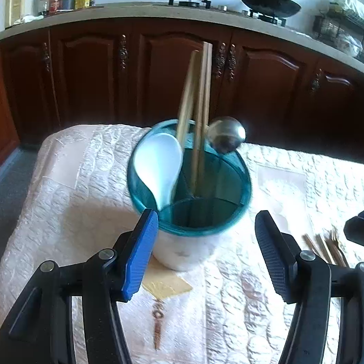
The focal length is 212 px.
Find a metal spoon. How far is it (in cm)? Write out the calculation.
Pixel: (226, 139)
Edge pixels: (211, 147), (238, 122)
Apparent span = sqrt((238 - 211)^2 + (147 - 122)^2) = 37 px
Actual span ≈ 4.3 cm
Distance from the camera = focal length * actual span / apparent span = 212 * 4.3 / 37 = 24.6 cm
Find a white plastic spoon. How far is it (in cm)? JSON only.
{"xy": [158, 167], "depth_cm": 21.5}
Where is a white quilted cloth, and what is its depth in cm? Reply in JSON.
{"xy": [72, 200], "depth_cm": 26.7}
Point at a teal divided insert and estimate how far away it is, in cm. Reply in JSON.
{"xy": [187, 215], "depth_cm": 21.9}
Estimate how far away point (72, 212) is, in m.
0.256
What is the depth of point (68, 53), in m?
0.707
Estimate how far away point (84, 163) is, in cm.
30.4
